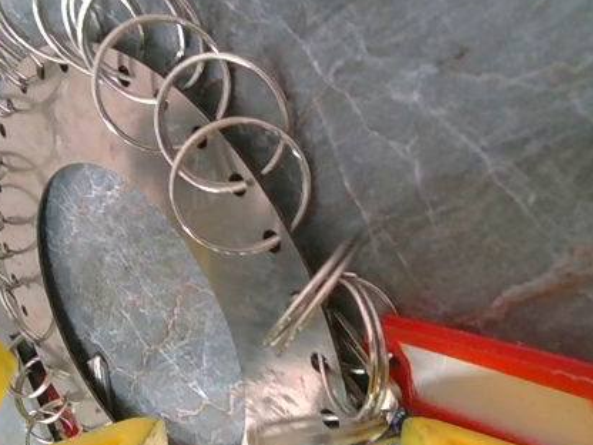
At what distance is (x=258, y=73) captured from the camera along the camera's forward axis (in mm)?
91

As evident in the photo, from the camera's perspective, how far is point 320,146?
0.090 metres

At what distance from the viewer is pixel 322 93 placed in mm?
86

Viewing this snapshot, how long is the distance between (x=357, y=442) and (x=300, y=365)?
0.017 meters

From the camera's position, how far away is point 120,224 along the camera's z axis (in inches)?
5.36

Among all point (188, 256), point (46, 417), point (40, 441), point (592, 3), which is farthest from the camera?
point (40, 441)

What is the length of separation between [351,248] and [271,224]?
0.049 feet

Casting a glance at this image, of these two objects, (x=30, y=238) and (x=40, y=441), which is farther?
(x=40, y=441)

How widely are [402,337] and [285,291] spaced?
0.078 ft

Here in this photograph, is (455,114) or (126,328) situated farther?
(126,328)

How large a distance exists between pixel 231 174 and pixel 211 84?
0.054 ft

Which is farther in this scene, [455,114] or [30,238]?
[30,238]

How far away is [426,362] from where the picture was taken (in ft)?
0.278

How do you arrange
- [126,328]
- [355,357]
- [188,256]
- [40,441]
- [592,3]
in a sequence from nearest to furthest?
[592,3], [355,357], [188,256], [126,328], [40,441]

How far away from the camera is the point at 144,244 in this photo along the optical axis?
5.20 inches

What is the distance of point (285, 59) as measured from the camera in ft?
0.289

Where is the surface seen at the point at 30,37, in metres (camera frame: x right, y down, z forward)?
(-0.064, -0.045, 0.133)

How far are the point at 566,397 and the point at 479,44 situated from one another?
46 millimetres

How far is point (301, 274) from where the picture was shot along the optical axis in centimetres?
9.7

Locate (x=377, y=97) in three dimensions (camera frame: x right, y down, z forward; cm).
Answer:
(1.1, -1.8, 8.0)

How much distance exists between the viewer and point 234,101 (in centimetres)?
9.8

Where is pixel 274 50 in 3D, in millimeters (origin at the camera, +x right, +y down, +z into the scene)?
(-4, -27, 89)

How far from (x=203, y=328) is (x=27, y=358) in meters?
0.107
